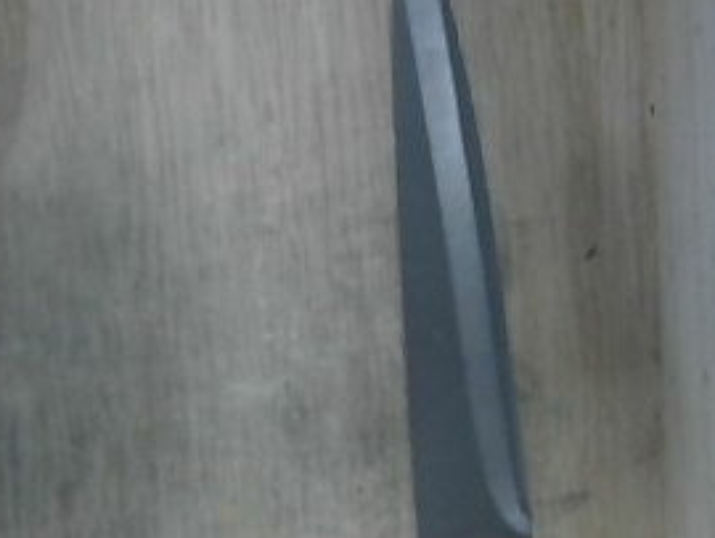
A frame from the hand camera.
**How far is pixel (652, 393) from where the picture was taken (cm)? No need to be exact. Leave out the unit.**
21

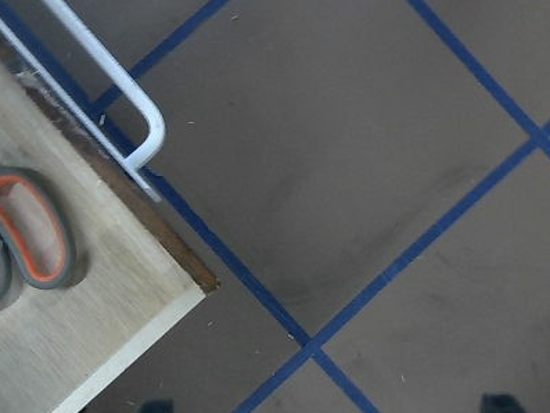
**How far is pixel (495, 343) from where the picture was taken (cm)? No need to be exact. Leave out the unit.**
49

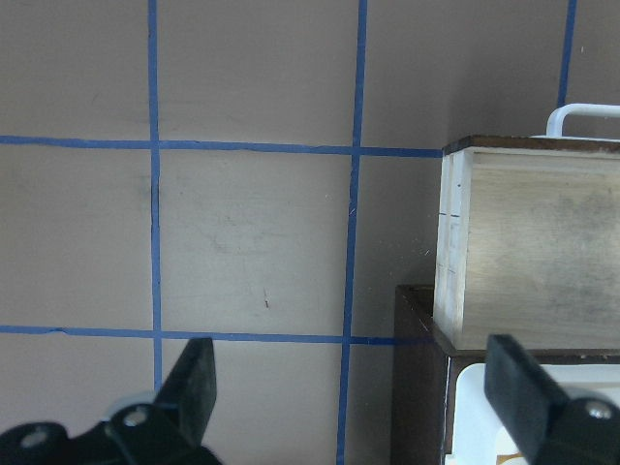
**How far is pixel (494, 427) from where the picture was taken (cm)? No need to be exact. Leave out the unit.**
34

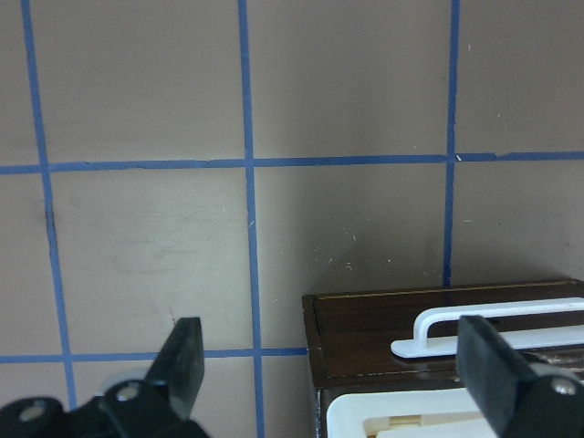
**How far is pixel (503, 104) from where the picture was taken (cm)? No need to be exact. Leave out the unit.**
50

